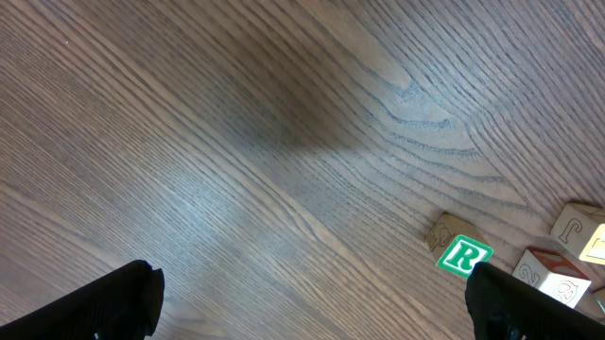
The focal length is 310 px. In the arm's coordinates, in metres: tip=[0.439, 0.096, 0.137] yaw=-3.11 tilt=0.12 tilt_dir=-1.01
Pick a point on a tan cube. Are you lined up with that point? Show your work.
Tan cube: at (579, 229)
Spot straight below the gripper: (314, 150)
Error right in the image ~ 0.186 m
Error up in the image ~ -0.045 m
Image right, in the arm's axes = (cos(yaw), sin(yaw)) = (cos(-3.11), sin(-3.11)) = (-1.000, -0.032)
Image up, in the arm's axes = (-sin(yaw), cos(yaw)) = (0.032, -1.000)
Move = error right * image right + error up * image up = 0.186 * (-1.000, -0.032) + (-0.045) * (0.032, -1.000) = (-0.187, 0.039) m
Goal = tip + move = (0.439, 0.096) + (-0.187, 0.039) = (0.252, 0.135) m
Length of the move = sqrt((-0.187)**2 + 0.039**2) = 0.191 m
Lined up (within 0.02 m)? 0.191 >= 0.02, so no
